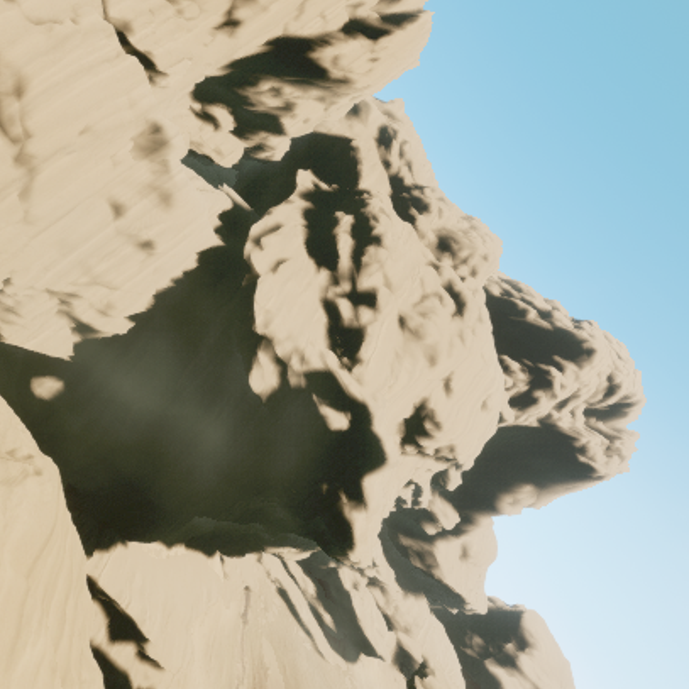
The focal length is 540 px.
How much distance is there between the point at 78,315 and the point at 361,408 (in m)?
17.5

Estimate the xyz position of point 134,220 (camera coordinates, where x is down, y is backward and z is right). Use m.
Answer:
(-6.92, -28.44, -11.71)

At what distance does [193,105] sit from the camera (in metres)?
38.8

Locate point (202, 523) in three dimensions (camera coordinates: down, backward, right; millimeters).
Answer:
(13735, -43472, -11272)

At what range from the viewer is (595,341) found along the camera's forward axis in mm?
64250

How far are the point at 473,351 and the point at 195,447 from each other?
22.8m

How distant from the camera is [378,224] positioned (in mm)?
45230

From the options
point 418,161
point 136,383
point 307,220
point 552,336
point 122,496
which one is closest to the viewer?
point 136,383

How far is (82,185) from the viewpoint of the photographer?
25.1 meters

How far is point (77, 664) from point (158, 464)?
20.4 metres

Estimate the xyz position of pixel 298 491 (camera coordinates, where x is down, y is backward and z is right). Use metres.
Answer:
(8.09, -31.86, -2.74)

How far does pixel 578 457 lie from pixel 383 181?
4007 cm

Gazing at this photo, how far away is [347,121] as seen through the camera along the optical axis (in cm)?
5524

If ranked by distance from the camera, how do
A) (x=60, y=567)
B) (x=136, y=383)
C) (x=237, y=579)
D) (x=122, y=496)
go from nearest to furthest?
(x=60, y=567), (x=136, y=383), (x=122, y=496), (x=237, y=579)

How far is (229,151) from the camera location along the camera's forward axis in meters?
42.2

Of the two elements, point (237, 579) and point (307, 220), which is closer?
point (307, 220)

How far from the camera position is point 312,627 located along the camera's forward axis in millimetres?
60422

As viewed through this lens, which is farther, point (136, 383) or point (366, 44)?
point (366, 44)

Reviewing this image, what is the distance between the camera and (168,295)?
32777 millimetres

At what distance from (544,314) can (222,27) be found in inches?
1932

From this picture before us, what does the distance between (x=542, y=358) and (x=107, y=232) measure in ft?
164

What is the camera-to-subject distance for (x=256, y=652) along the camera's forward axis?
169ft

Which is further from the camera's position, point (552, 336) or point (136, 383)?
point (552, 336)
